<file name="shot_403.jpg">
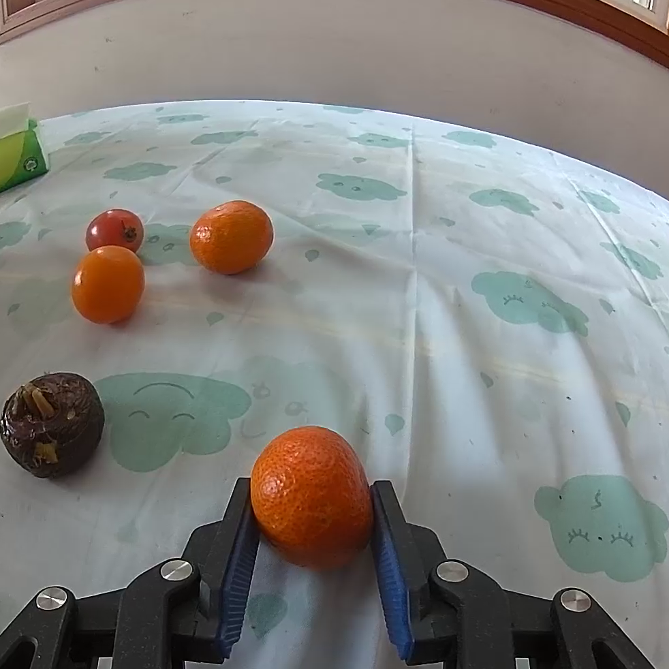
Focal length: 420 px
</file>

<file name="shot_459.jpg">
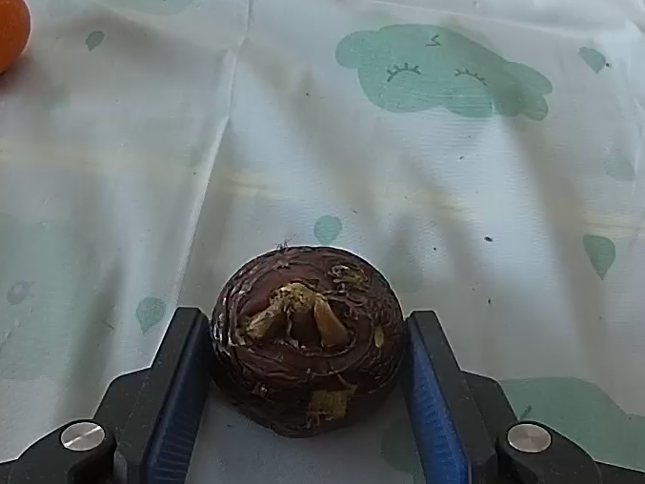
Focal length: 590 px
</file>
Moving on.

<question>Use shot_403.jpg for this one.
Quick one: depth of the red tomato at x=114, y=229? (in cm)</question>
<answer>19.5 cm.</answer>
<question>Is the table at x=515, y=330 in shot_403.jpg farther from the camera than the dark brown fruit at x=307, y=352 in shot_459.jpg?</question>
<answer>Yes.</answer>
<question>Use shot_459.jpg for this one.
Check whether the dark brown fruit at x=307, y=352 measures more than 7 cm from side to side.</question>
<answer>No.</answer>
